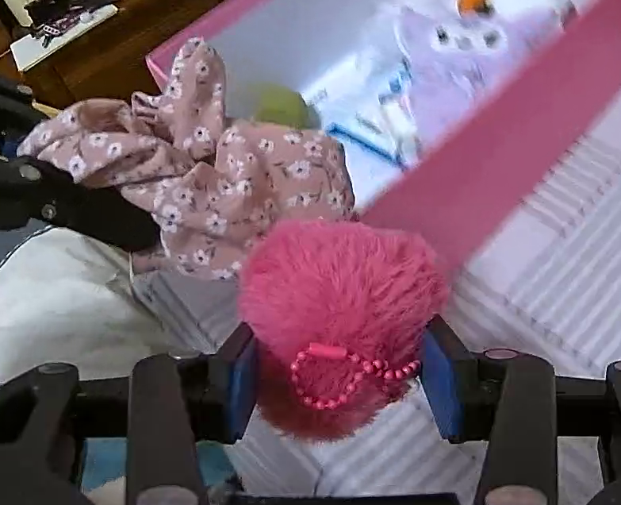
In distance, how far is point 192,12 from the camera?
1.04 metres

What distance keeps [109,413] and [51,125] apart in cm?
10.8

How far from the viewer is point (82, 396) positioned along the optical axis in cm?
9.9

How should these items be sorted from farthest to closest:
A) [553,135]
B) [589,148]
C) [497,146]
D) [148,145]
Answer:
[589,148] > [553,135] > [497,146] > [148,145]

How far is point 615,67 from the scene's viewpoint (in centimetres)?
34.4

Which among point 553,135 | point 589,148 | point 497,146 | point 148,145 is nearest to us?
point 148,145

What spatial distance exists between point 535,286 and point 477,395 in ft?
0.74

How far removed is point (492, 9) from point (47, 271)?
25.27 inches

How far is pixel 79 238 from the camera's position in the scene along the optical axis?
30.99 inches

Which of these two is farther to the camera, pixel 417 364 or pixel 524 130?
pixel 524 130

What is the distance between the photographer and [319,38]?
1.409 feet

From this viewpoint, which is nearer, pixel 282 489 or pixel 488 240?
pixel 282 489

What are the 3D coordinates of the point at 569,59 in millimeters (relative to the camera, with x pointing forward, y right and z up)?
(290, 142, 104)

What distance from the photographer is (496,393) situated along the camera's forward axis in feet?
0.36

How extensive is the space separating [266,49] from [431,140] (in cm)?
15.1

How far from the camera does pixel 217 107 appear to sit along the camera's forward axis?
0.19m

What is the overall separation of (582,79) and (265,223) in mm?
238

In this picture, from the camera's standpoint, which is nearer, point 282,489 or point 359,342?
point 359,342

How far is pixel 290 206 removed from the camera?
0.608 ft

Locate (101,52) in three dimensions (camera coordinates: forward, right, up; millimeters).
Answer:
(1006, -392, 364)

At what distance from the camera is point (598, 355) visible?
280 mm

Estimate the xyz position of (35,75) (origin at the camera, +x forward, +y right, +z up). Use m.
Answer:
(0.970, -0.511, 0.313)

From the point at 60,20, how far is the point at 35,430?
109.7 cm
